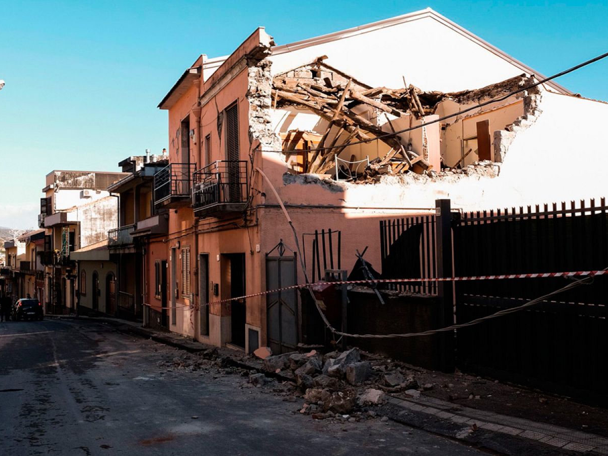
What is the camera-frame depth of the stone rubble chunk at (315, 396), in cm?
865.6
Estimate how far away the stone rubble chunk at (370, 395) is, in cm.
825.0
